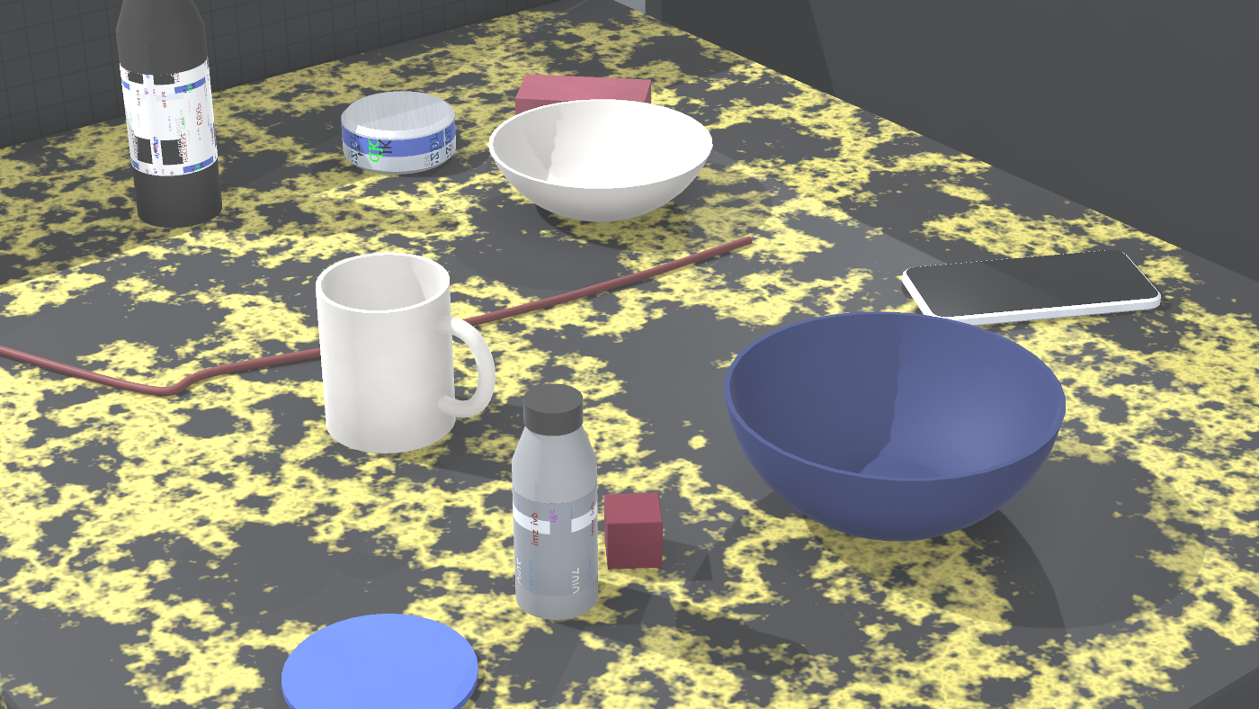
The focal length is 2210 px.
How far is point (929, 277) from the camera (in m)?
1.472
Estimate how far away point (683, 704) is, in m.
1.084
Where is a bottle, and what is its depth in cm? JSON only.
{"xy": [555, 507], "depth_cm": 111.2}
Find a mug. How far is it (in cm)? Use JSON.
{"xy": [393, 353], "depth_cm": 126.0}
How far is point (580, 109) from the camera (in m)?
1.642
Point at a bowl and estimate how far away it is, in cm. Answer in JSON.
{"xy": [893, 420], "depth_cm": 129.3}
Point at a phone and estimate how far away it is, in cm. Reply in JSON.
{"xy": [1031, 288], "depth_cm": 145.8}
